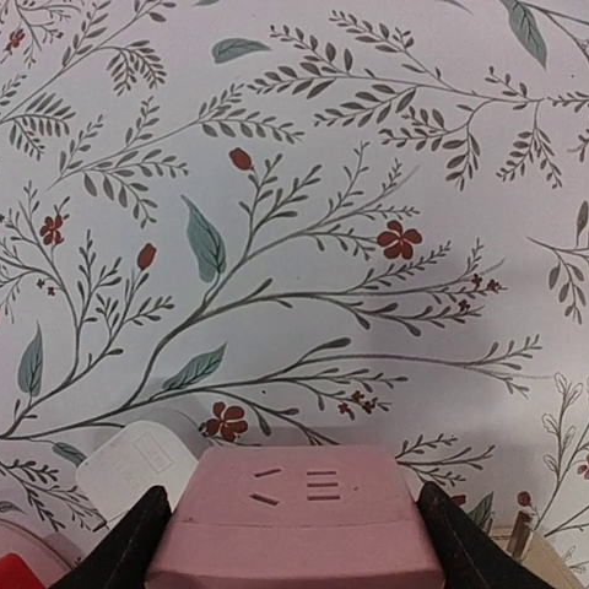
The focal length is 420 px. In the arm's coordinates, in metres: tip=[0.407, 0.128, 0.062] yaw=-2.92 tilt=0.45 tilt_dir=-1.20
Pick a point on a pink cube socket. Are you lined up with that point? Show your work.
Pink cube socket: at (320, 515)
Spot straight below the gripper: (293, 508)
Error right in the picture ≈ 0.006 m
Error up in the picture ≈ 0.004 m
Picture right, in the arm's axes = (cos(yaw), sin(yaw)) = (cos(-2.92), sin(-2.92)) = (-0.976, -0.220)
Picture up, in the arm's axes = (-sin(yaw), cos(yaw)) = (0.220, -0.976)
Move = error right × picture right + error up × picture up = 0.006 × (-0.976, -0.220) + 0.004 × (0.220, -0.976) = (-0.005, -0.005) m
Target = tip + move = (0.407, 0.128) + (-0.005, -0.005) = (0.402, 0.123) m
Distance to move = √((-0.005)² + (-0.005)²) = 0.007 m
Lined up (within 0.02 m)? 0.007 < 0.02, so yes
